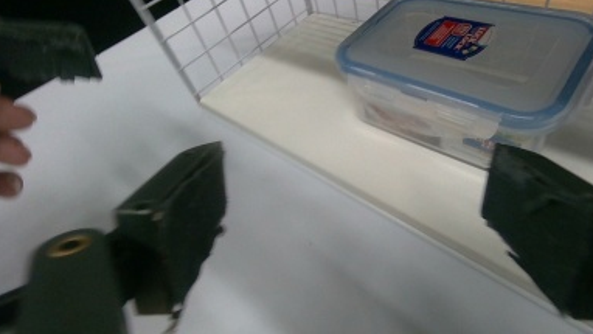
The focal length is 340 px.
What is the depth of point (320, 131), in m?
0.234
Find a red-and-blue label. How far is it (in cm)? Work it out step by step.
Location: (450, 38)
Endpoints: (424, 28), (486, 44)
Apparent span = √((486 - 424)² + (44 - 28)²) = 64 px
Real span ≈ 3.6 cm
Distance from the camera = focal length · real span / apparent span = 340 · 3.6 / 64 = 19.1 cm
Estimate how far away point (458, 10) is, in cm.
20.1
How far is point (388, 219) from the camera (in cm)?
19.4
